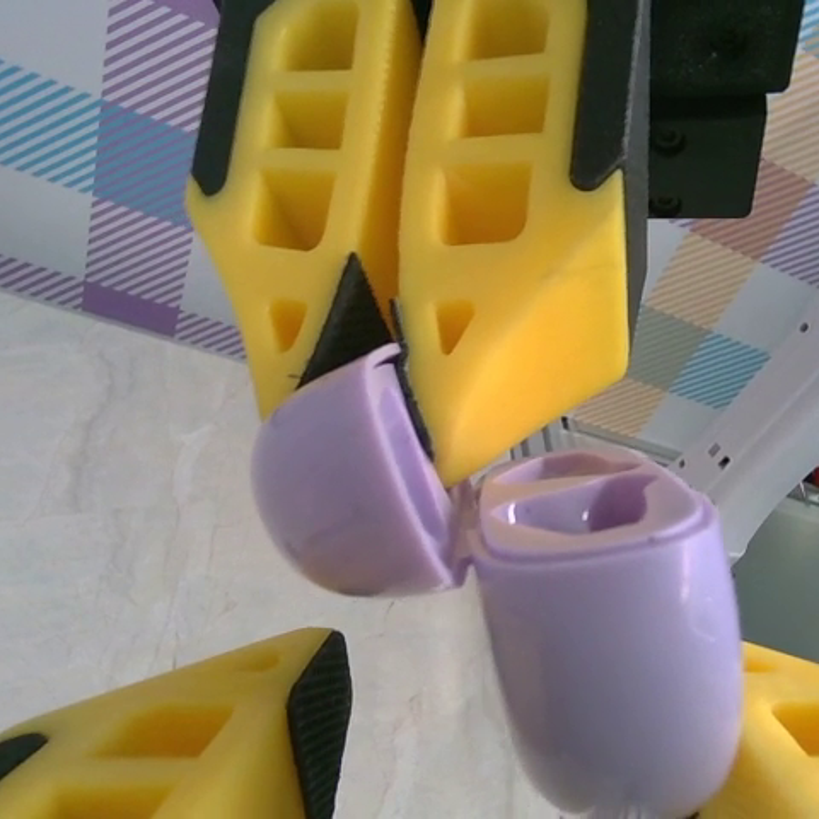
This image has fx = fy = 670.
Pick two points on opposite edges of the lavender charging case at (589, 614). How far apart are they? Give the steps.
Physical size ≈ 5.1 cm
Edge pixels: (331, 376), (736, 750)
Apparent size = sqrt((736 - 331)^2 + (750 - 376)^2) = 551 px
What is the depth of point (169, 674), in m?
0.07
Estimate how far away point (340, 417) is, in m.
0.07
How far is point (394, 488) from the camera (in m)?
0.07
